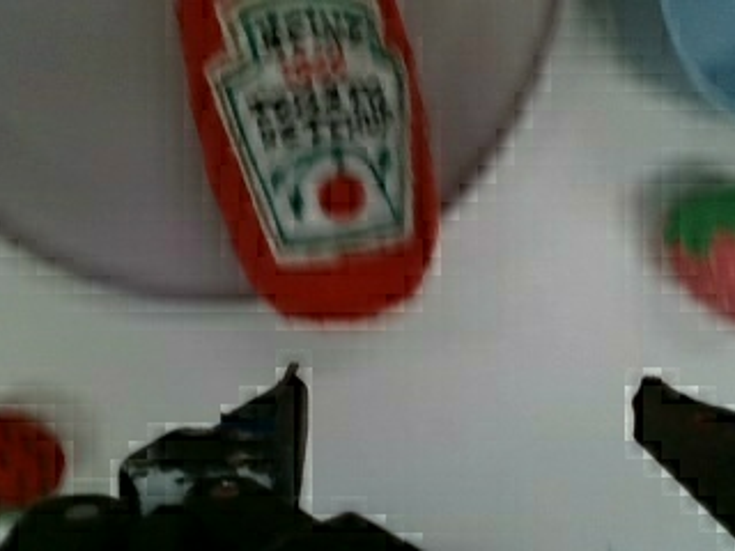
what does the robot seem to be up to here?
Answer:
it looks like it's moving in to pick something up, maybe the ketchup bottle.
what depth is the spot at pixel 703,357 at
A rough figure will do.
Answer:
Somewhere near 27 cm.
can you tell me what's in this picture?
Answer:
a blurry view from a gripper over a white surface, with a red ketchup bottle lying over a greyish plate, a red and green strawberry-like item, another red thing and a bit of something blue.
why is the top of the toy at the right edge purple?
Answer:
it's not purple, it's green
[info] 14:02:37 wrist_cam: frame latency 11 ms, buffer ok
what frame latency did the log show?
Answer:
11 ms
